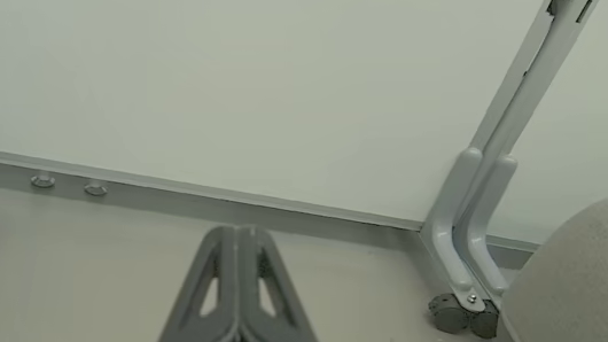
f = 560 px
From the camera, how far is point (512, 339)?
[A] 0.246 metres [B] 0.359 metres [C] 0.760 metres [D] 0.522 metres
C
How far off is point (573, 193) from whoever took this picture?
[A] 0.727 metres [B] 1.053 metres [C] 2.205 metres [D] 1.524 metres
B
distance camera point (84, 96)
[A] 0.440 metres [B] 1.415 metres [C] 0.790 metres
C
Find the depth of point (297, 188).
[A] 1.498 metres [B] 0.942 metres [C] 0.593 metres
B
